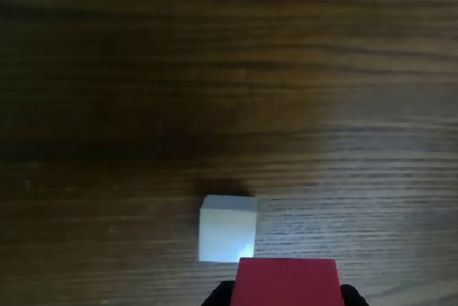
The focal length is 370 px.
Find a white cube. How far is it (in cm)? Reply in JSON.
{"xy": [227, 228], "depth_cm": 17.4}
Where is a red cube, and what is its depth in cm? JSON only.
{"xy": [284, 288], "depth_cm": 8.5}
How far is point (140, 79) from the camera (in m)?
0.179
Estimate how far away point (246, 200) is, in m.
0.186
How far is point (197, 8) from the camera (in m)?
0.175
